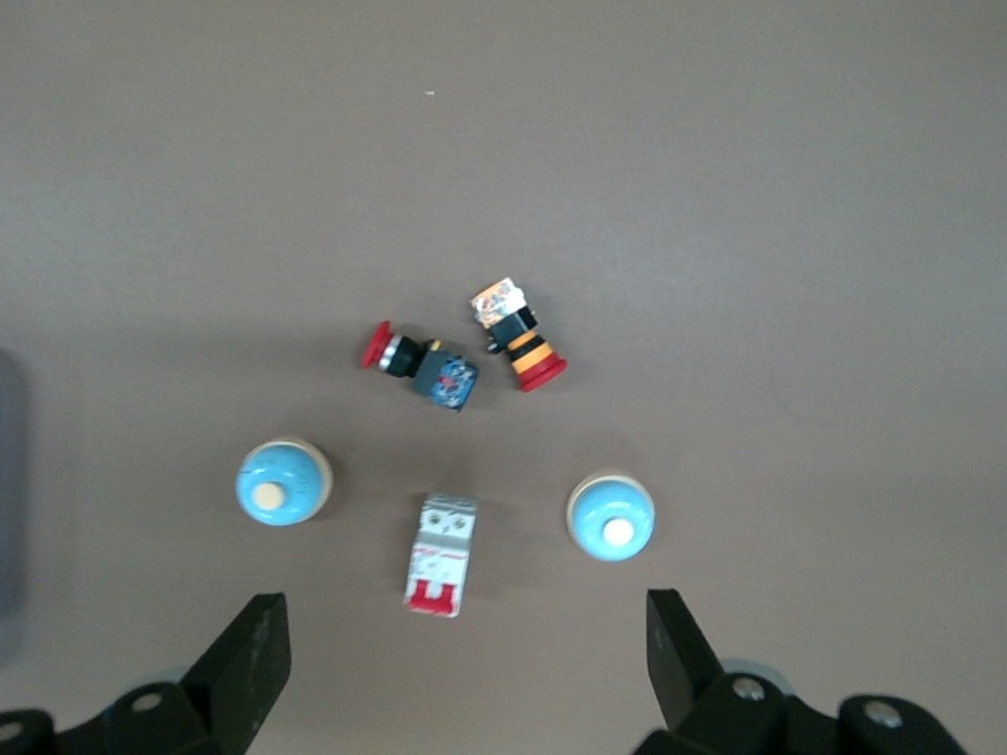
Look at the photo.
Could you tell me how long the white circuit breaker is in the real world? About 8.2 cm.
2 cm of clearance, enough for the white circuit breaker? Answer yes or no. No.
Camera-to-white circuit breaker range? About 40.7 cm.
